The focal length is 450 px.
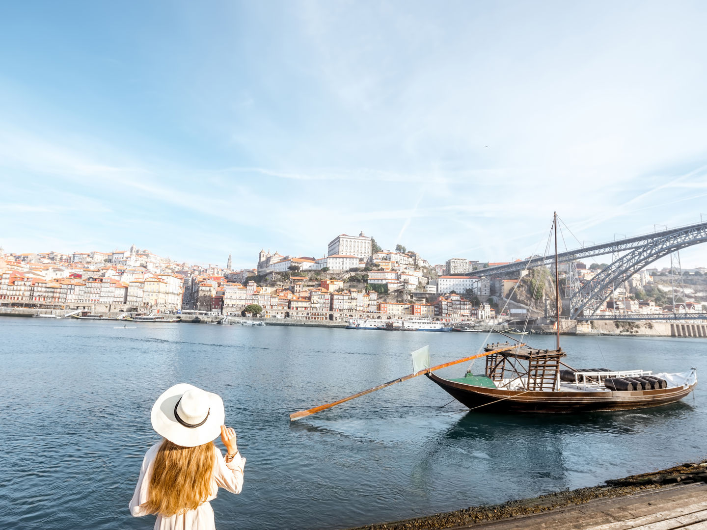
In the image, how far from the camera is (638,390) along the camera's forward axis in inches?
649

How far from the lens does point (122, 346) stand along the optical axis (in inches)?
1411

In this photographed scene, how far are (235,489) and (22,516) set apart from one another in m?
7.30

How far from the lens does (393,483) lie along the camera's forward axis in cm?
886

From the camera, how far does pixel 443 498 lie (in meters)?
8.26

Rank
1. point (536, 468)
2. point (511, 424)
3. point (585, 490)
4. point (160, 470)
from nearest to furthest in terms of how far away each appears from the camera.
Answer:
point (160, 470), point (585, 490), point (536, 468), point (511, 424)

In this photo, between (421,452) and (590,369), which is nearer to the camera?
(421,452)

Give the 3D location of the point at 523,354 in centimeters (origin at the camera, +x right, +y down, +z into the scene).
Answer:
(582, 309, 1550)

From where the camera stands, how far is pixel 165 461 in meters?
2.31

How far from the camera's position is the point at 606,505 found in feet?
20.0

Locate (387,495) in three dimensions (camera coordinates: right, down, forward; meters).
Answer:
(0.62, 4.26, 8.25)

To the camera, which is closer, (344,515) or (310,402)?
(344,515)

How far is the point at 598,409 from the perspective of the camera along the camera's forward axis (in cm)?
1583

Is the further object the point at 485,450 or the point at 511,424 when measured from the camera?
the point at 511,424

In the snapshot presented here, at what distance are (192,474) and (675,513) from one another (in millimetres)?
5513

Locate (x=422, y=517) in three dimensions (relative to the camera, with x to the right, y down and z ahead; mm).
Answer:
(1081, 3993, 7073)

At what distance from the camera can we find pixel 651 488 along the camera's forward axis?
23.9 feet

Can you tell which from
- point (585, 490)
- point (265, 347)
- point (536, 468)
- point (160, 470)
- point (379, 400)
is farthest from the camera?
point (265, 347)

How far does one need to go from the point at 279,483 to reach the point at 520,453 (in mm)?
6259

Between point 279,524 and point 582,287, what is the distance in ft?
263

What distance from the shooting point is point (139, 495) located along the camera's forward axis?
7.52 ft

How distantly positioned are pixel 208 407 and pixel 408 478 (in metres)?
8.02

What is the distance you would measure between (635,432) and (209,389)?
15.4m
